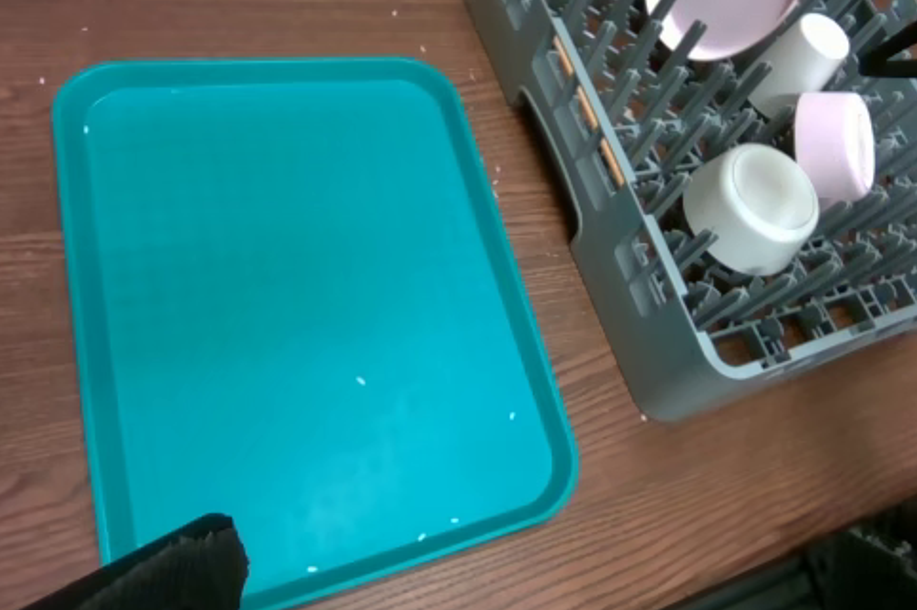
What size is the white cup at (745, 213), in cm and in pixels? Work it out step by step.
Actual size ≈ 11.1 cm
Edges: (708, 251), (795, 163)
Size in pixels = √((795 - 708)² + (251 - 163)²) = 124 px
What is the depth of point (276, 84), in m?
0.51
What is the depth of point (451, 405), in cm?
45.6
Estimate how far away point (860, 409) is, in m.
0.58
